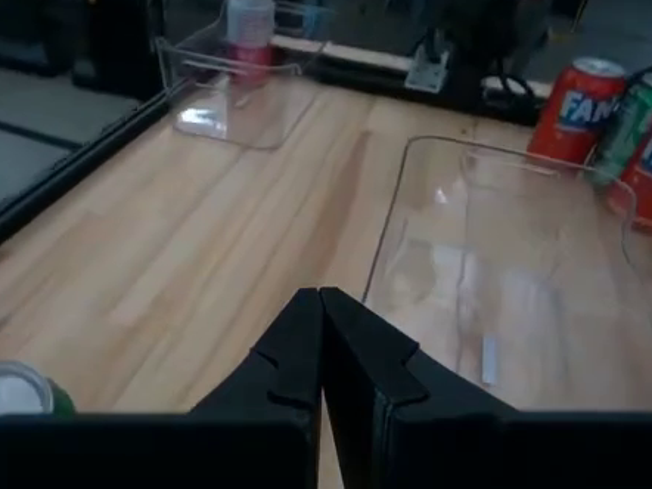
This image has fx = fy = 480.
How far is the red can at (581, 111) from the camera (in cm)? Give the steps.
Physical span ≈ 6.3 cm
Edges: (550, 96), (604, 123)
Apparent span = √((604 − 550)² + (123 − 96)²) = 60 px
Depth = focal length × physical span / apparent span = 480 × 6.3 / 60 = 50.4 cm
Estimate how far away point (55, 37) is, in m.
2.689
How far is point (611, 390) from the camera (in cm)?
34.5
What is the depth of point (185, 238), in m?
0.447
